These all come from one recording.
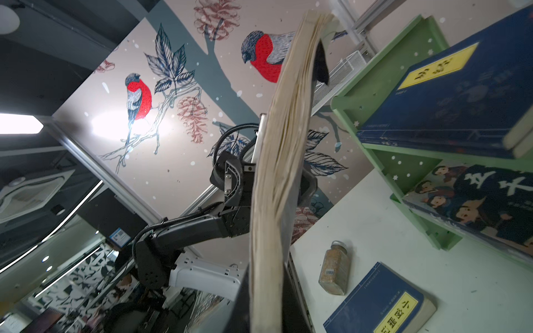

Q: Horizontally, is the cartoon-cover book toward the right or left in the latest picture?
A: right
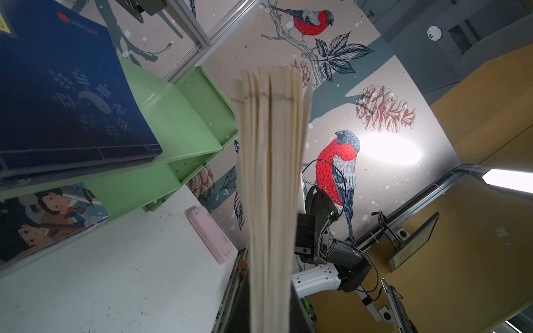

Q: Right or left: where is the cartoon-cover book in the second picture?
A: left
